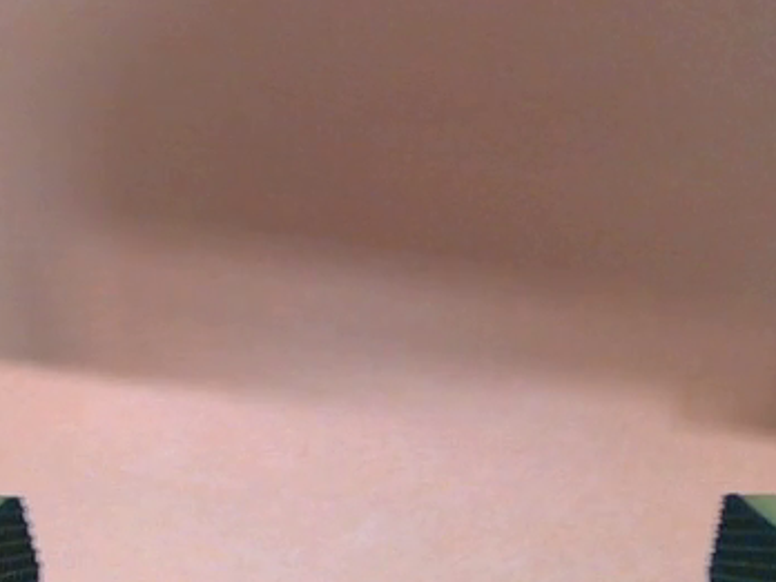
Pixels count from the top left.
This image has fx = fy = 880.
aim check on the paper at (371, 221), tolerance 1 cm
(yes/no)
No.

At what distance from the camera does the paper at (371, 221) appear? A rough figure will do.
That's 10 cm.

